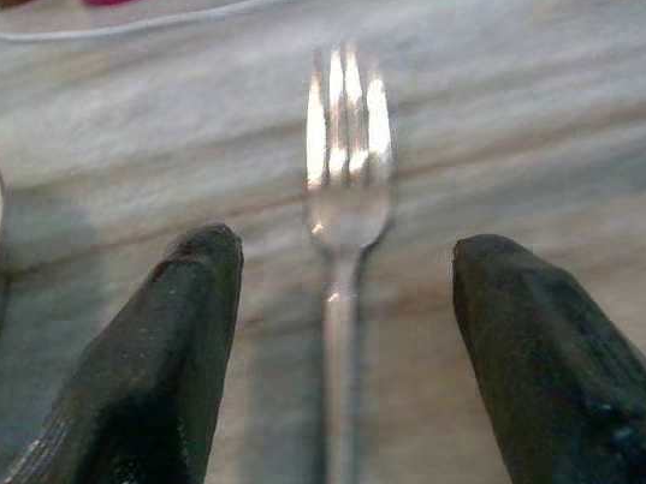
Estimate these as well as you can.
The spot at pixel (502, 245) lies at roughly 10.1 cm from the camera.
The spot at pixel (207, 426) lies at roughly 7.8 cm from the camera.
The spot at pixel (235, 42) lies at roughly 23.1 cm from the camera.
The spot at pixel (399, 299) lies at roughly 11.6 cm from the camera.
